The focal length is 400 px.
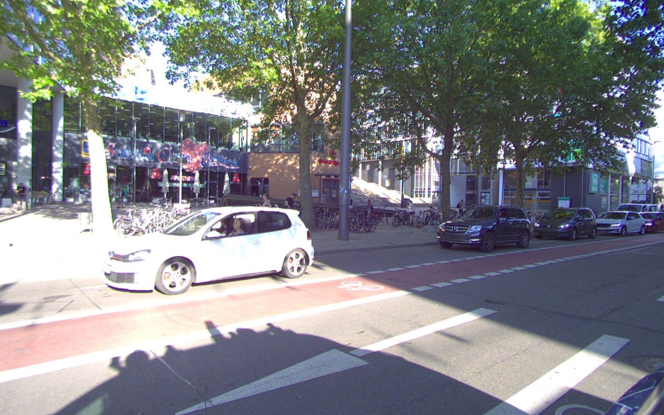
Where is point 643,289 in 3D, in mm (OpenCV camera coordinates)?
(5633, 1438, 7664)

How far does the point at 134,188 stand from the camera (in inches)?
1451

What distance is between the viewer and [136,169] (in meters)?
37.8

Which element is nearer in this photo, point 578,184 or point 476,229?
point 476,229

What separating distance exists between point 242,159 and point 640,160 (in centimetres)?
6530

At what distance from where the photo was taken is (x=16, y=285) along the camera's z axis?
6.67 metres

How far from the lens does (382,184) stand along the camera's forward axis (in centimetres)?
8076

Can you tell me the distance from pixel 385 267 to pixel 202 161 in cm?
3647

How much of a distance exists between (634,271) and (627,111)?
22.7 meters

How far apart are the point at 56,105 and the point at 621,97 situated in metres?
42.9

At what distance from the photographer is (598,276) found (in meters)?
9.08

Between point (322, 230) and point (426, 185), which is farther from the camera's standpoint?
point (426, 185)

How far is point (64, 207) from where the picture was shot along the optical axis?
93.0 ft

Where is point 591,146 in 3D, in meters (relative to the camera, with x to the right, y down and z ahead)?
(23.03, -5.26, 37.23)

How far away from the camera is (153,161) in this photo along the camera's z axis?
1535 inches

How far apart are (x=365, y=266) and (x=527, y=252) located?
651cm

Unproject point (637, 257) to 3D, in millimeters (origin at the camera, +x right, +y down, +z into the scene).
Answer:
(9350, 1461, 12937)

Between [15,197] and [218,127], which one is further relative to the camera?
[218,127]

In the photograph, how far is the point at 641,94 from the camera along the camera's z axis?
90.9 ft

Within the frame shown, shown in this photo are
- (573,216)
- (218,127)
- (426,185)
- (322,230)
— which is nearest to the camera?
(322,230)

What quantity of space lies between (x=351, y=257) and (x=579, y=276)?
5.44 meters

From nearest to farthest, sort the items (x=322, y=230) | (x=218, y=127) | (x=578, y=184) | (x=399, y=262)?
(x=399, y=262), (x=322, y=230), (x=218, y=127), (x=578, y=184)

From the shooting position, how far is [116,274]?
21.4 feet
